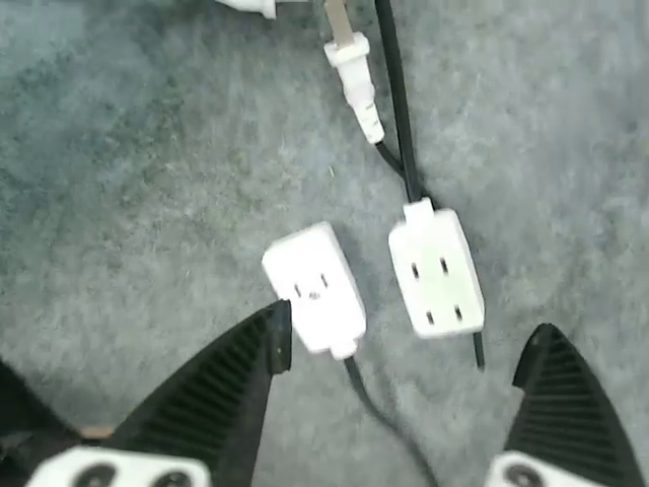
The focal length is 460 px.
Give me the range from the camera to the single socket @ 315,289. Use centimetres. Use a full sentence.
The distance from the camera to the single socket @ 315,289 is 18.4 cm.
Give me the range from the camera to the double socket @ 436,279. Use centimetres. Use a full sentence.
The distance from the camera to the double socket @ 436,279 is 18.4 cm.
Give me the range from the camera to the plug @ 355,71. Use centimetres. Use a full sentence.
The distance from the camera to the plug @ 355,71 is 16.1 cm.
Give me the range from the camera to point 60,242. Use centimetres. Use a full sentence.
The distance from the camera to point 60,242 is 20.0 cm.
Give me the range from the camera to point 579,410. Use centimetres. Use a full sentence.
The distance from the camera to point 579,410 is 8.9 cm.
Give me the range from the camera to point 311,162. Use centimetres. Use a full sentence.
The distance from the camera to point 311,162 is 18.7 cm.
